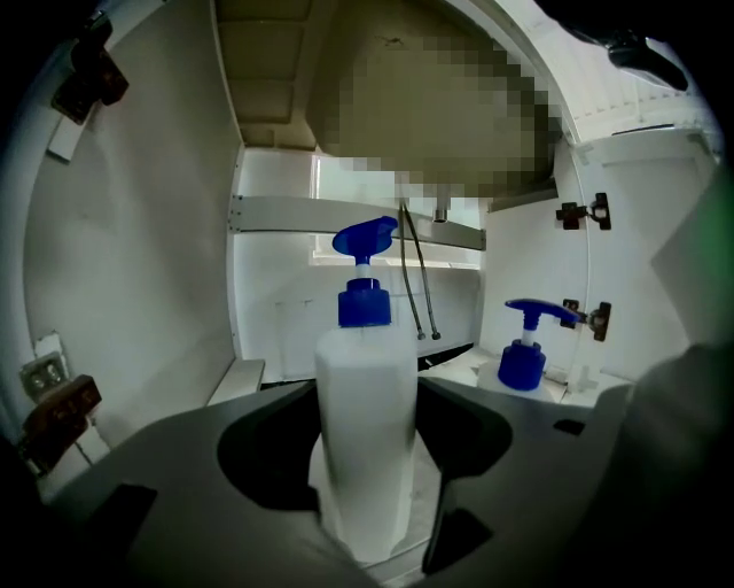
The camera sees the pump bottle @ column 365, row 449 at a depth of 0.06 meters.
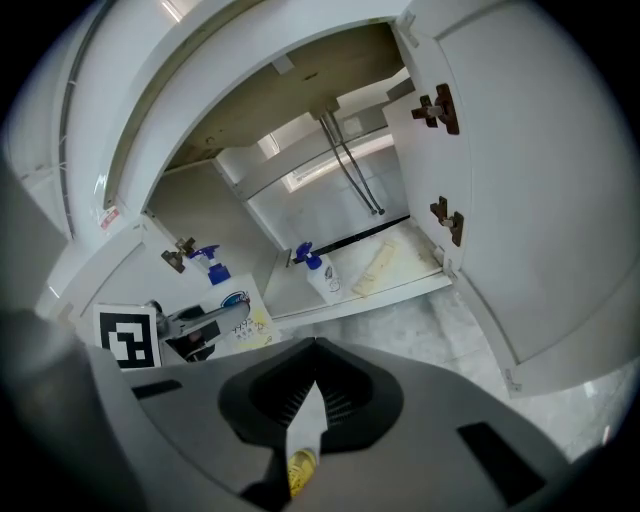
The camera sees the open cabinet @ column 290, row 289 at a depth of 0.49 meters.
